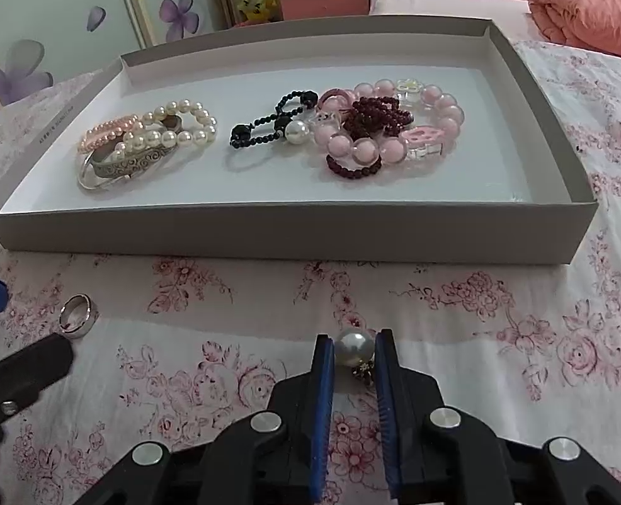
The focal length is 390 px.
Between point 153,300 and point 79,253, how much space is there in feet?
0.225

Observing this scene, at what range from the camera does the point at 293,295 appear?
0.487ft

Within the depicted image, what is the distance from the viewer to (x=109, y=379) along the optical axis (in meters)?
0.137

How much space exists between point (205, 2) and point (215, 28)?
7.07 inches

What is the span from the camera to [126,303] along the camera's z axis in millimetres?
160

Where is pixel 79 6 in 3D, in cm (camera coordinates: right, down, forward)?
(-83.6, -83.6, 96.9)

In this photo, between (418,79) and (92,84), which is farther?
(92,84)

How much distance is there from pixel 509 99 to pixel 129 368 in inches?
9.61

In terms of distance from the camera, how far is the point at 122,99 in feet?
1.003

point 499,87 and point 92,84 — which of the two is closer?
point 499,87

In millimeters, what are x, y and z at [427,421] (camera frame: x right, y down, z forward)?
(24, 36, 74)

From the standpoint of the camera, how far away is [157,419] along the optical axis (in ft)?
0.408

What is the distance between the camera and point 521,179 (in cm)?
16.5

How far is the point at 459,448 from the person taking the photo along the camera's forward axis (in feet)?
0.213

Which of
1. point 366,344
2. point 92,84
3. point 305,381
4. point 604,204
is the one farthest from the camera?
point 92,84

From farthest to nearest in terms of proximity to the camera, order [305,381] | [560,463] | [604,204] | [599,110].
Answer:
[599,110], [604,204], [305,381], [560,463]

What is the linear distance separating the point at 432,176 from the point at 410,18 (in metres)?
0.157

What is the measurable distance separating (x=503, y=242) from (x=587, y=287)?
0.044m

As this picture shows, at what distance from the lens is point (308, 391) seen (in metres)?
0.092

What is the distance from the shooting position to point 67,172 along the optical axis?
0.244 metres

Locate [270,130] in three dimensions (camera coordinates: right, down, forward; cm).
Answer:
(-2.5, -7.2, 22.2)

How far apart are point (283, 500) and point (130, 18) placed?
1.709 meters

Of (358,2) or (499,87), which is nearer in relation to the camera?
(499,87)
